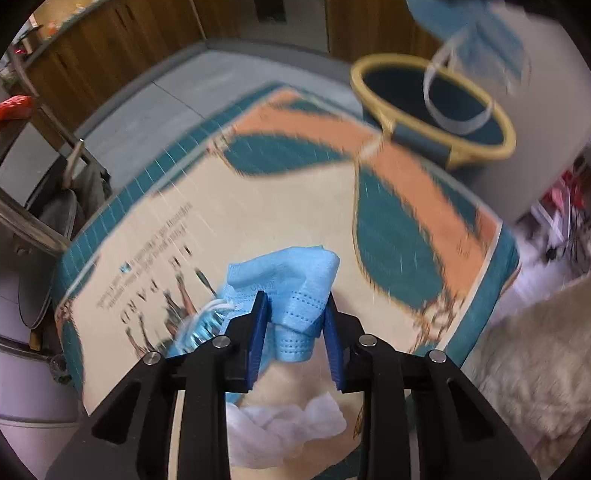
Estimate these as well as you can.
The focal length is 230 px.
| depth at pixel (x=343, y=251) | 18.3 cm. |
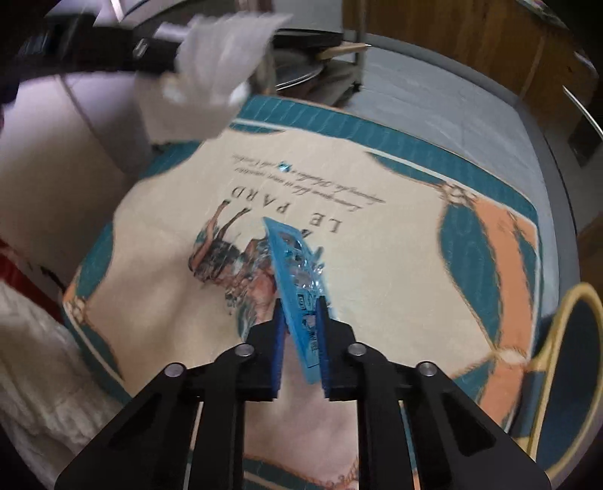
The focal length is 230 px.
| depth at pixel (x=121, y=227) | 20.9 cm. |
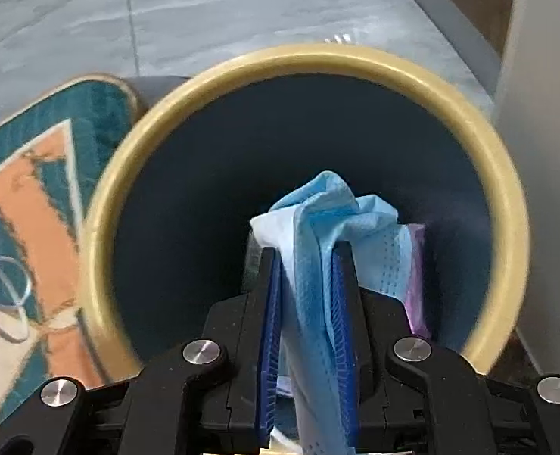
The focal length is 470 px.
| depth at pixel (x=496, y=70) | 47.3 cm. |
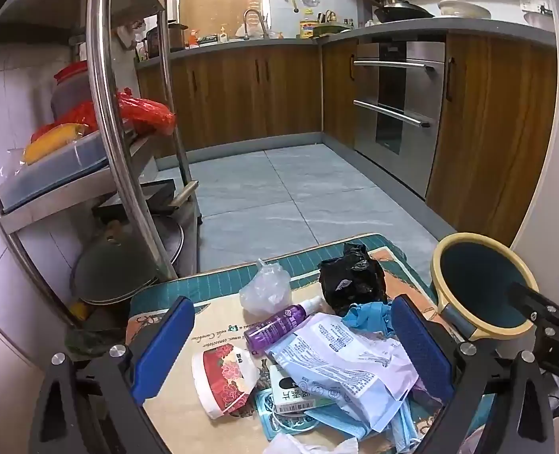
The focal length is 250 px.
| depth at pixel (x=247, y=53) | 123.3 cm. |
